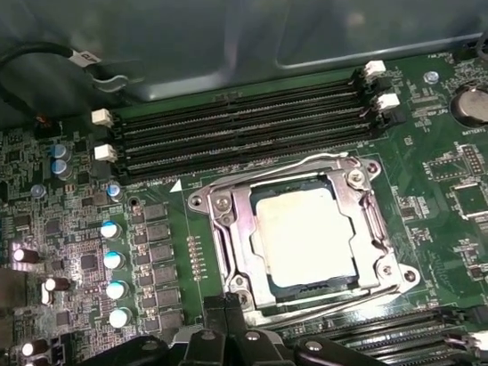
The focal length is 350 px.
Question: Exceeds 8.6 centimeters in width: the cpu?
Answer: no

